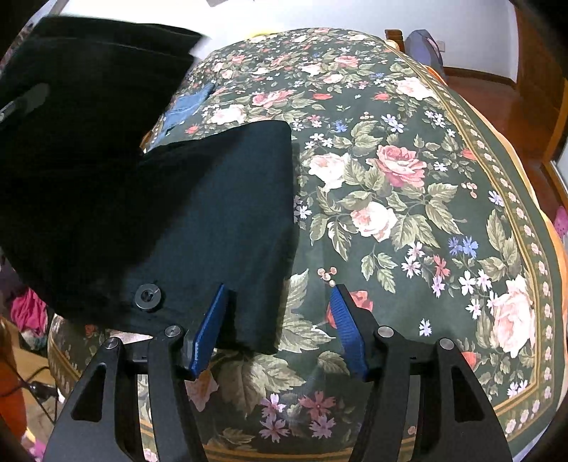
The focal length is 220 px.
Are the camera and the flat pants at (220, 213) separated by more than 30 centimeters?
A. Yes
B. No

B

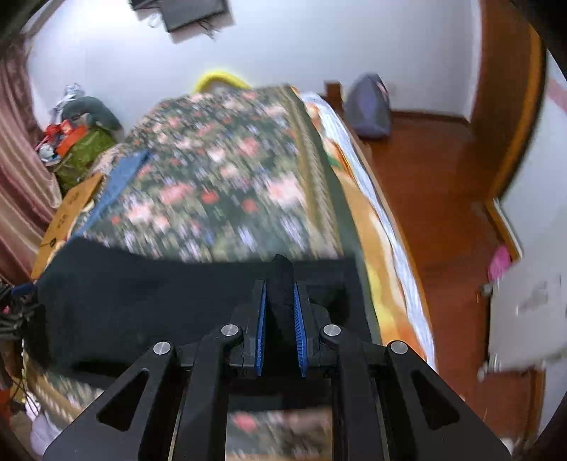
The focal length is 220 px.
Are the camera and the spot at (252, 84) separated by more than 76 centimeters?
A. Yes
B. No

A

